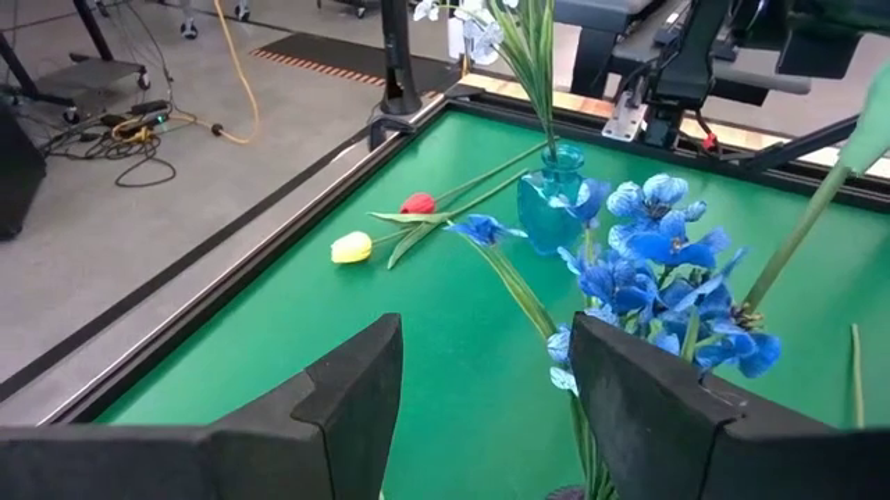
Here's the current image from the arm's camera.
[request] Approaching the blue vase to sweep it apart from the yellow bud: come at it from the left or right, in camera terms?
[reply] Left.
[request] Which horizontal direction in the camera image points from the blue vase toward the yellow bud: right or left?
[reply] Left.
